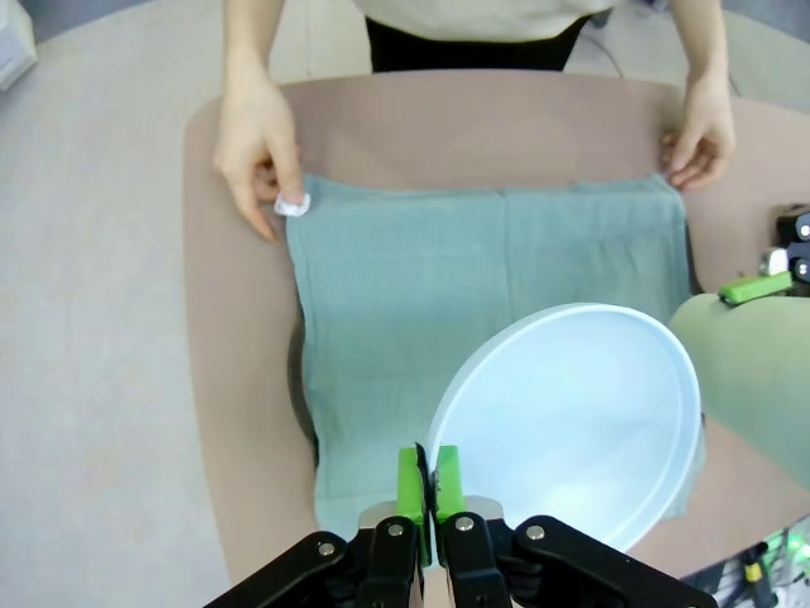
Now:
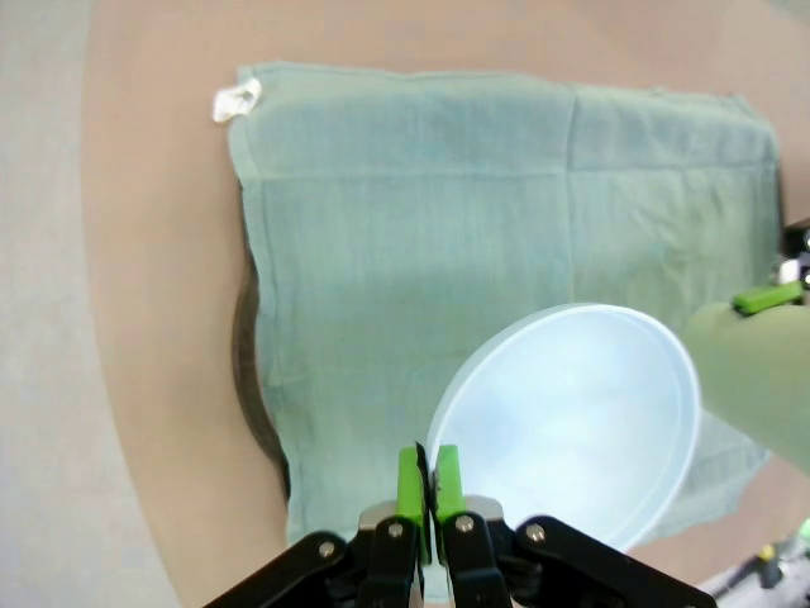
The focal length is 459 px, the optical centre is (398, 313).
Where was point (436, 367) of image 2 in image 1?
[418, 379]
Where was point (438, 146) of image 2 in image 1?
[418, 237]
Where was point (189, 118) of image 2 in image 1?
[261, 219]
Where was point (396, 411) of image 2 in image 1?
[392, 409]
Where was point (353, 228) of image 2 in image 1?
[365, 290]
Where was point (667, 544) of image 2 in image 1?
hidden
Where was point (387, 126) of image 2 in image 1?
[385, 226]
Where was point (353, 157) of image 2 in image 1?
[364, 246]
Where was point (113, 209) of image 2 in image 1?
[211, 273]
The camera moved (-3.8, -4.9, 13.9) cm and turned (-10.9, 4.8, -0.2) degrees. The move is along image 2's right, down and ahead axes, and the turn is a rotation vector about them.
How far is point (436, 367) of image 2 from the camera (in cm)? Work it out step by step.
Same point in image 1: (418, 379)
Lens distortion: small
Without the rotation = (418, 379) rotated by (10.9, -4.8, 0.2) degrees = (379, 291)
Shift in y = 291 − 367 = -76 px
Pixels from centre = 291 − 313 = -22 px
Depth = (focal length × move down − pixels from centre × move ahead) / shift = (459 × (-4.9) − (-22) × 13.9) / (-76) = (-2249.1 − (-305.8)) / (-76) = -1943.3 / (-76) = 25.6 cm
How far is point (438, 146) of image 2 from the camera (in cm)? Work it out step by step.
Same point in image 1: (418, 237)
Lens distortion: too large to triangulate
Depth by eye ≈ 24.5 cm
